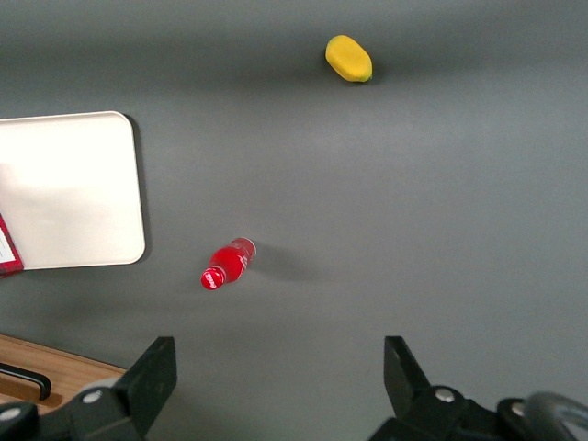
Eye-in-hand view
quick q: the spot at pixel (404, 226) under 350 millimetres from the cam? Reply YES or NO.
NO
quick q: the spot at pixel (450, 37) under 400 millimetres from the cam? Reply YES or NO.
NO
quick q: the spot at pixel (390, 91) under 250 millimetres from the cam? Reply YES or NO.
NO
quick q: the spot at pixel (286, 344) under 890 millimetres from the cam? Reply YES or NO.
YES
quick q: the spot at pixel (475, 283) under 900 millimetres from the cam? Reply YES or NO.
YES
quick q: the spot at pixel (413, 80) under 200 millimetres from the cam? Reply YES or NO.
NO
